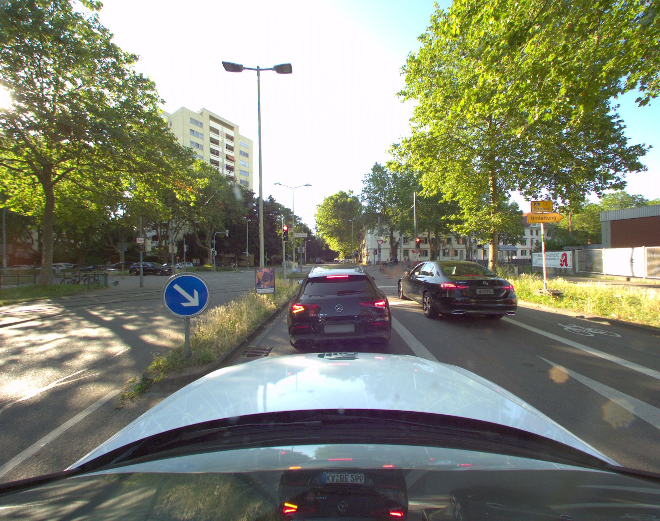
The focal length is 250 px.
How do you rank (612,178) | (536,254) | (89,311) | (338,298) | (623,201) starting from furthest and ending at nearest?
(623,201)
(536,254)
(612,178)
(89,311)
(338,298)

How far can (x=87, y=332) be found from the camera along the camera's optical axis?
5.81 m

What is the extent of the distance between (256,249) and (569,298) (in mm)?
55009

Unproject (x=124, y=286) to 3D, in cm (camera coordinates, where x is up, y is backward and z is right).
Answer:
(-183, -1697, -1441)

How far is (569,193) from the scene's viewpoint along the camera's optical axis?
1420cm

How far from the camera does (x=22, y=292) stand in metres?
12.6

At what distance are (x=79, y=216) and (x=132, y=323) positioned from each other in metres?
18.7

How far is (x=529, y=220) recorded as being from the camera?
8.74 meters

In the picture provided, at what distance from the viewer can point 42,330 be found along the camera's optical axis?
609 centimetres

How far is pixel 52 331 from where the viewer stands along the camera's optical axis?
19.5ft

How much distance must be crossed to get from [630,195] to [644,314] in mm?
113925

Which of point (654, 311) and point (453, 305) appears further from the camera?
point (654, 311)

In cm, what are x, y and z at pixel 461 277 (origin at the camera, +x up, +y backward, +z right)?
(-40, -553, 285)

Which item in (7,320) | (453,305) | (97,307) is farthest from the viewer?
(97,307)

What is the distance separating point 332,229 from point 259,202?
6479 centimetres

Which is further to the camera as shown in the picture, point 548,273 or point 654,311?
point 548,273

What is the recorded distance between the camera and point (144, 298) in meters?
11.1

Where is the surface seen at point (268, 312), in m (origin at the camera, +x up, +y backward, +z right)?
(-1.40, -6.57, -1.76)

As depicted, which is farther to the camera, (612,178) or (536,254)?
(536,254)

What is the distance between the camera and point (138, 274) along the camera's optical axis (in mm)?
26571

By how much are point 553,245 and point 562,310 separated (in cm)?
2325

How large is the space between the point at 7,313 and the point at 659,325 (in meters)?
18.0

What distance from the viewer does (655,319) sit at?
530 cm
